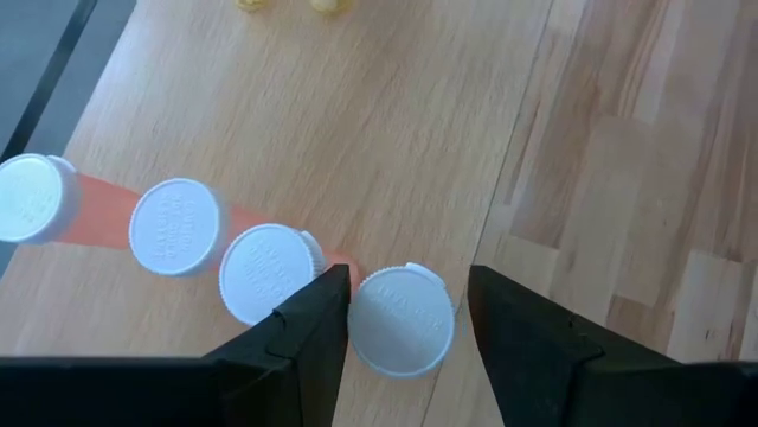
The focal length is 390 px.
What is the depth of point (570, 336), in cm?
6.6
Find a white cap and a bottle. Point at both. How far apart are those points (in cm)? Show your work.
White cap: pixel (400, 316), depth ≈ 9.3 cm
Bottle: pixel (62, 206), depth ≈ 11.1 cm
Gap in the image plane ≈ 10.2 cm
Depth gap = 11.1 - 9.3 = 1.8 cm
Straight-line distance = sqrt(gap in the image plane^2 + depth gap^2) = sqrt(10.2^2 + 1.8^2) = 10.4 cm
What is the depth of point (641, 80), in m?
0.306
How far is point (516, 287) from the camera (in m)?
0.090
